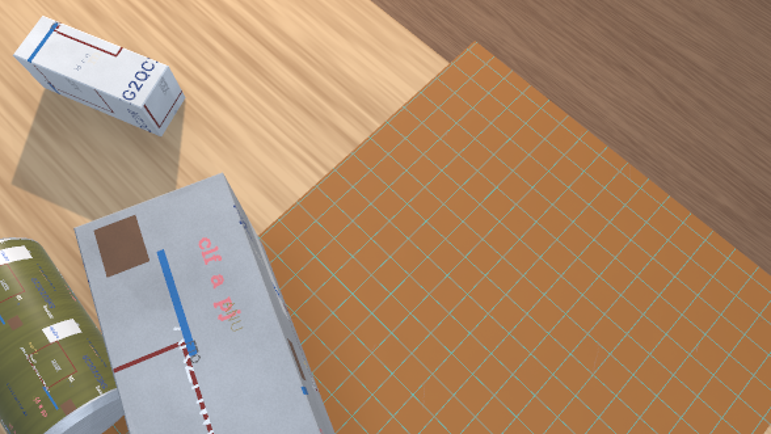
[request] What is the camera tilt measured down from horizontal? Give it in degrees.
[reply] 71 deg.
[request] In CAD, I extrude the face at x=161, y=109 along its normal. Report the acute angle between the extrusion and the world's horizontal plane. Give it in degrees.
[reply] 0 deg.
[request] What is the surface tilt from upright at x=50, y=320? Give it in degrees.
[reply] 47 deg.
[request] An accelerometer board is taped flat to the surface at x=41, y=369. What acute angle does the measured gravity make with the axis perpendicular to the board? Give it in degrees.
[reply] 14 deg.
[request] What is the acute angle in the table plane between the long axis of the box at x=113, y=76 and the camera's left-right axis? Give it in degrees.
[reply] 23 deg.
